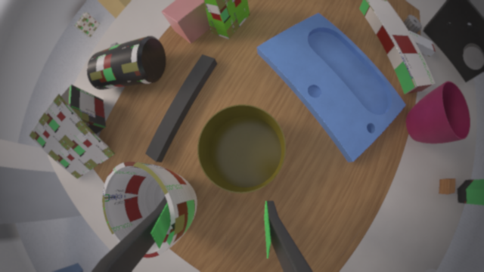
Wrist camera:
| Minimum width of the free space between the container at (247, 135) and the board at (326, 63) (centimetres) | 4.6 |
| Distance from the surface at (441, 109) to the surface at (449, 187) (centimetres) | 13.6 |
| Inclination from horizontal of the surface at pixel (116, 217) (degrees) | 88 |
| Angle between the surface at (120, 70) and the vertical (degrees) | 42 |
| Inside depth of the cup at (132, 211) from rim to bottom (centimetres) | 8.0 |
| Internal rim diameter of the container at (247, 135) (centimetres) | 8.2 |
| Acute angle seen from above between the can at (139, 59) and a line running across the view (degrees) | 4 |
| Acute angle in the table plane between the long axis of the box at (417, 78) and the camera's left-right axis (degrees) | 80 |
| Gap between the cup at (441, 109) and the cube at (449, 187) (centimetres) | 6.5 |
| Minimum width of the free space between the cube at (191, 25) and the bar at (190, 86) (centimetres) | 4.2 |
